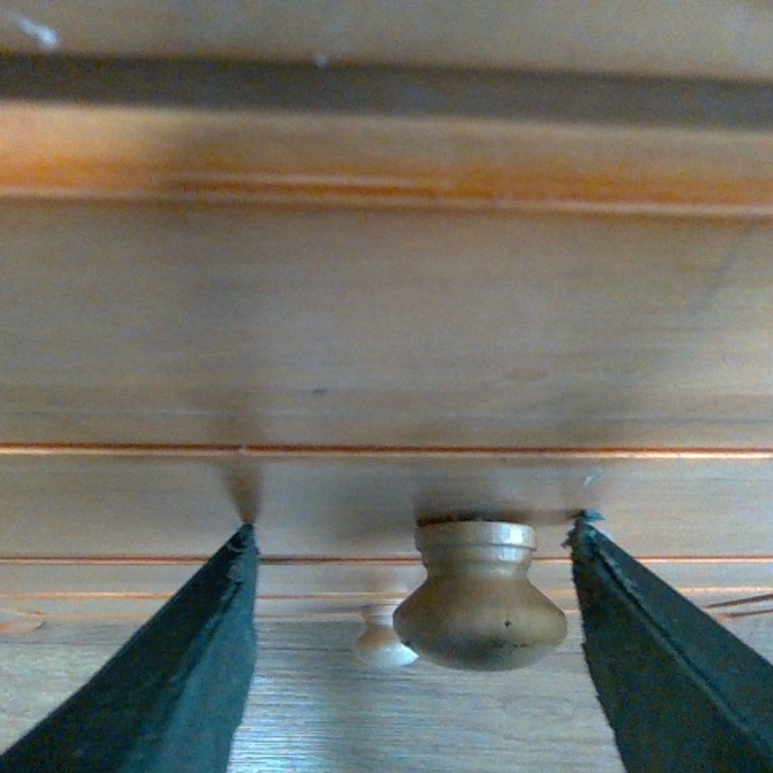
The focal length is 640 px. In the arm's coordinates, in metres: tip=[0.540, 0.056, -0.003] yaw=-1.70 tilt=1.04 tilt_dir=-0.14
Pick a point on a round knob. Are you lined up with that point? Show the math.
Round knob: at (480, 598)
Going straight down, the gripper lands at: (402, 538)
Offset right in the picture: about 0.010 m
Offset up in the picture: about -0.011 m
Picture right, in the arm's axes = (cos(yaw), sin(yaw)) = (cos(-1.70), sin(-1.70)) = (-0.129, -0.992)
Picture up, in the arm's axes = (-sin(yaw), cos(yaw)) = (0.992, -0.129)
Move = offset right * picture right + offset up * picture up = 0.010 * (-0.129, -0.992) + (-0.011) * (0.992, -0.129) = (-0.012, -0.009) m
Target = tip + move = (0.540, 0.056) + (-0.012, -0.009) = (0.528, 0.047) m
Distance to move = sqrt((-0.012)^2 + (-0.009)^2) = 0.015 m
Lined up (within 0.02 m)? 0.015 < 0.02, so yes
